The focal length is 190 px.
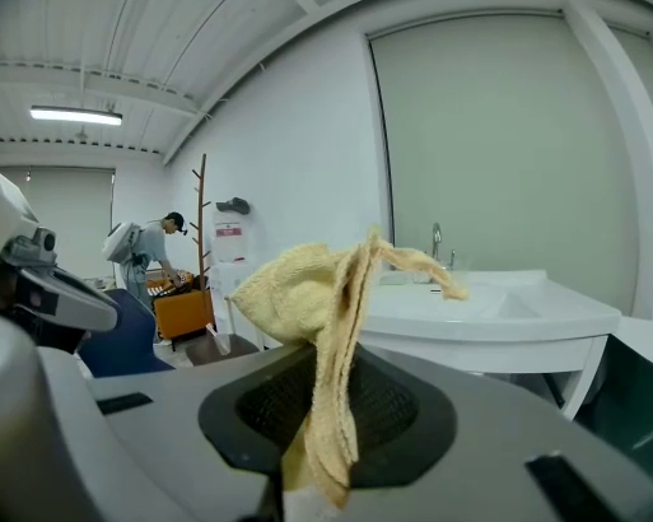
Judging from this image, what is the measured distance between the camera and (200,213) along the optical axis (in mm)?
1304

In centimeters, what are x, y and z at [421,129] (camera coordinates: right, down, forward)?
(54.7, -75.9, 89.4)

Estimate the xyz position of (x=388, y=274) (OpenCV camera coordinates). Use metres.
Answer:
(0.313, 0.069, 0.938)

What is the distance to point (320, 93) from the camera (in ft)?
3.53

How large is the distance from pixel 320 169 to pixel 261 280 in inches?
46.56

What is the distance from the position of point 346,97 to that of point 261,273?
1365 millimetres

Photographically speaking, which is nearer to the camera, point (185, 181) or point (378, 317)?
point (378, 317)

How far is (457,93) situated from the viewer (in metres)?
0.74

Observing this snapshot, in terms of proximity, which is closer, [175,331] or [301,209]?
[301,209]

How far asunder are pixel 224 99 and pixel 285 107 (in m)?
1.22

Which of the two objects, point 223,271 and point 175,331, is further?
point 175,331

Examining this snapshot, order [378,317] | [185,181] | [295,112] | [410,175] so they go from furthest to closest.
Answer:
[185,181] > [295,112] > [410,175] > [378,317]

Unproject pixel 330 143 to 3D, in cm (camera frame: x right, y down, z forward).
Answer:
(1.8, -73.2, 107.7)

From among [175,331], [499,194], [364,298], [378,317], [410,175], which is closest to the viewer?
[364,298]

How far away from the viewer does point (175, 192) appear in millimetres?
2710

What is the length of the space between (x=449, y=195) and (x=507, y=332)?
2.593 feet

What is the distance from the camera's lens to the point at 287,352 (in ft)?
0.32

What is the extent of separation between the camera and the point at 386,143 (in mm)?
1022

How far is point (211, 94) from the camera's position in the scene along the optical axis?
166.7 cm

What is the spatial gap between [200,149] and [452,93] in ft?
9.32

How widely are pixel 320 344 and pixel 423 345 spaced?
1.563ft

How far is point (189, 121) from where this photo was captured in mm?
1990

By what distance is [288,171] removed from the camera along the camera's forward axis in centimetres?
127.8
